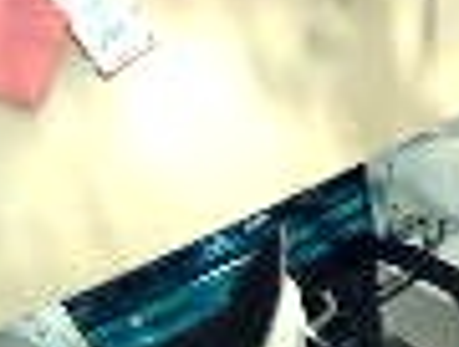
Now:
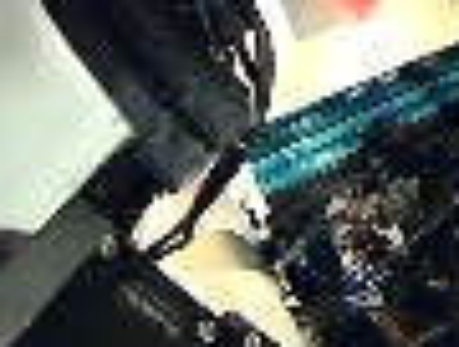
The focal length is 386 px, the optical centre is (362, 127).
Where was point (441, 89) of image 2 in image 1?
[332, 224]
